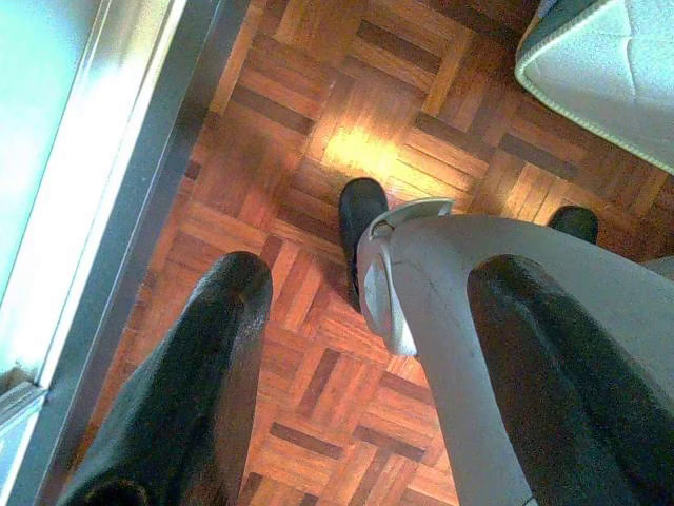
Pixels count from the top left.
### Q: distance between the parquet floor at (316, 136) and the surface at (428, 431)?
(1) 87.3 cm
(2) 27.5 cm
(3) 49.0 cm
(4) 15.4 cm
(3)

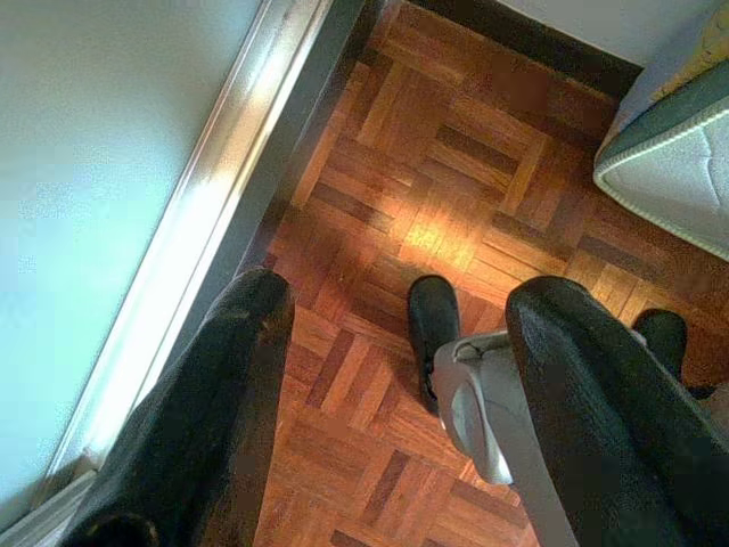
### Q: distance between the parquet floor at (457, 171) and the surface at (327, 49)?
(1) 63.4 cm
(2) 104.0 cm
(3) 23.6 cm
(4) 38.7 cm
(3)

